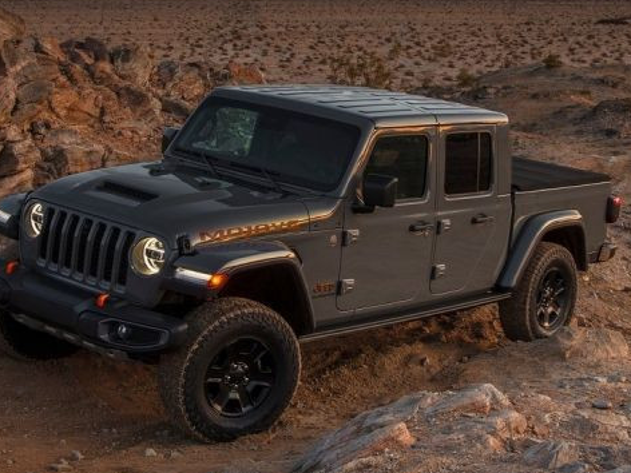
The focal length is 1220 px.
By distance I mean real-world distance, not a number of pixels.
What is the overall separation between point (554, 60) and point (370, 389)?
845 inches

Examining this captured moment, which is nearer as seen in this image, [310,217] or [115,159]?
[310,217]

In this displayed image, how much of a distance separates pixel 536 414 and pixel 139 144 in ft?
28.8

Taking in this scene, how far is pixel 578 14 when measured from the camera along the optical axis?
7741cm

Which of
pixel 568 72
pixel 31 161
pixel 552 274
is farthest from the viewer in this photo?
pixel 568 72

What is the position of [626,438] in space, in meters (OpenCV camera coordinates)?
(1.84, 1.20, 7.32)

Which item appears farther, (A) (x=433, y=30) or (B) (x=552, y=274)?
(A) (x=433, y=30)

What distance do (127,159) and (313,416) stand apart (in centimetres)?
652

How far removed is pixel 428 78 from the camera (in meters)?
36.9

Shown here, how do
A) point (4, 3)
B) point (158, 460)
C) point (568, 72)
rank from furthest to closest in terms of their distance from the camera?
point (4, 3), point (568, 72), point (158, 460)

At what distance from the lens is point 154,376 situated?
9612mm

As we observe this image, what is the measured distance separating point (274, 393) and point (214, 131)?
7.10ft

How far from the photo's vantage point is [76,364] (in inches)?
377

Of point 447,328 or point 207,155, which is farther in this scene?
point 447,328

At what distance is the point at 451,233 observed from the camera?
920cm

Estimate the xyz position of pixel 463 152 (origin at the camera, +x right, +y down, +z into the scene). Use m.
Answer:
(1.12, -0.63, 9.22)

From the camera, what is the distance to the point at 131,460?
795 centimetres

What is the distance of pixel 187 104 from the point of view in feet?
60.8

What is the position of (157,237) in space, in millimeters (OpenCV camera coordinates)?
(-1022, 3, 7809)

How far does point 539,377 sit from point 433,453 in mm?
2395

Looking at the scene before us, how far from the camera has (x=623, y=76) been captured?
2508cm

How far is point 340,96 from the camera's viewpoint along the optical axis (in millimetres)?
9275

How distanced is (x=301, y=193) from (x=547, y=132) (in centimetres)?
1249
